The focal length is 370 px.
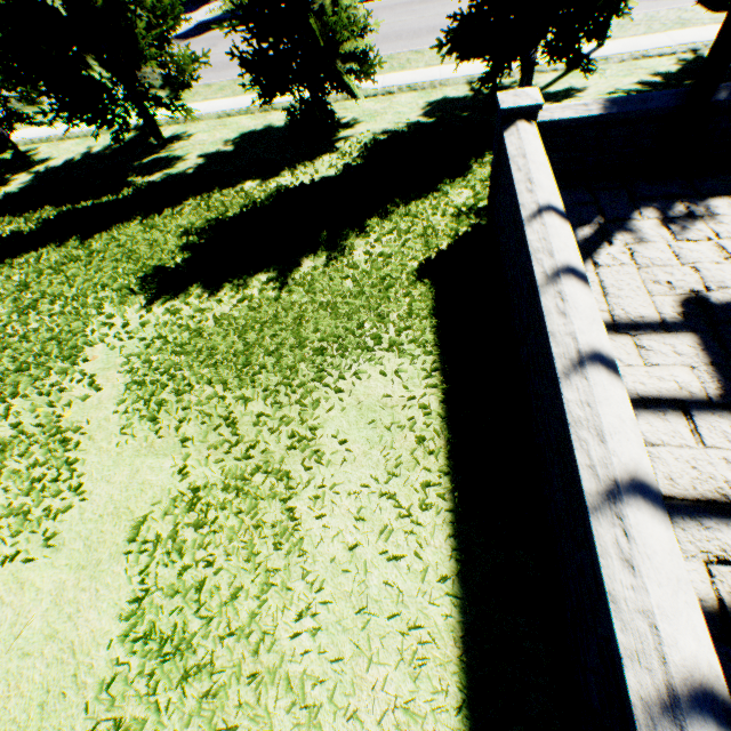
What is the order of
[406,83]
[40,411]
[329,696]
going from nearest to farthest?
1. [329,696]
2. [40,411]
3. [406,83]

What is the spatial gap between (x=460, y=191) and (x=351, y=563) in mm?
6234

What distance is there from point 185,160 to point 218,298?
26.4ft

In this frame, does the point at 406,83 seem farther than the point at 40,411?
Yes

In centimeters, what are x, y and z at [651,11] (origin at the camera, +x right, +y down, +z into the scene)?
(899, -1111, 1148)

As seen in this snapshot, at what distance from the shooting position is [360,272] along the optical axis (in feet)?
17.0

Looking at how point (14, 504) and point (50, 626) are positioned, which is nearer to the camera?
point (50, 626)

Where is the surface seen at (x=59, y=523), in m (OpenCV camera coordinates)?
(-2.81, 1.46, 3.37)

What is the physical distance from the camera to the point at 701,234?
12.6 ft

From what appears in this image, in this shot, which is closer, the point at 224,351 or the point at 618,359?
the point at 618,359

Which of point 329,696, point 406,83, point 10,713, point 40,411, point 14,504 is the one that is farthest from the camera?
point 406,83

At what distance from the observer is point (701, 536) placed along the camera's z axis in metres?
2.35

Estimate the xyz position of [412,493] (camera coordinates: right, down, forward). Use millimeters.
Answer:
(393, 1066, 3033)

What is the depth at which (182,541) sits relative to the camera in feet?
9.95

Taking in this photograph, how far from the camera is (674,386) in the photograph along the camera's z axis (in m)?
2.95

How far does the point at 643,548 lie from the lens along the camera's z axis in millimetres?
1661

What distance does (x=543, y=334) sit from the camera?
2719 millimetres

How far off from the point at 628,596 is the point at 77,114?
13.7m

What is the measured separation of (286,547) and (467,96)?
1211 cm

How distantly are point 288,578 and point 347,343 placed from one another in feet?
7.89

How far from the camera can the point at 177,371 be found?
448 cm

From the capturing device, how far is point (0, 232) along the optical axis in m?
8.42

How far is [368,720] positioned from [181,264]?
635 centimetres
